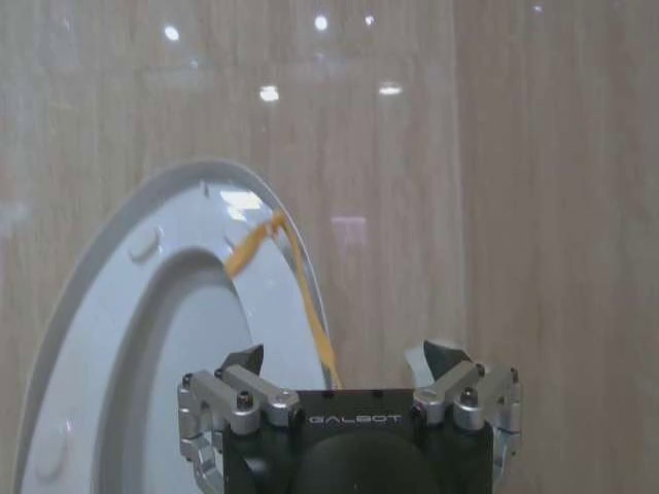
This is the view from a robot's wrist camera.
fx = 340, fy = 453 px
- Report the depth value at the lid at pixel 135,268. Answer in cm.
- 44.6 centimetres
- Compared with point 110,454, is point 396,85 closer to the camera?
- nope
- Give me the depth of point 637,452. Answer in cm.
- 32.0 centimetres
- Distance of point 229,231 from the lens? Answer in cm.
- 44.8 centimetres
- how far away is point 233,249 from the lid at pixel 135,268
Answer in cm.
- 13.6 centimetres
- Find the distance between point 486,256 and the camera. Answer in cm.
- 62.6 centimetres
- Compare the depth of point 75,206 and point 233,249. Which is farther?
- point 75,206
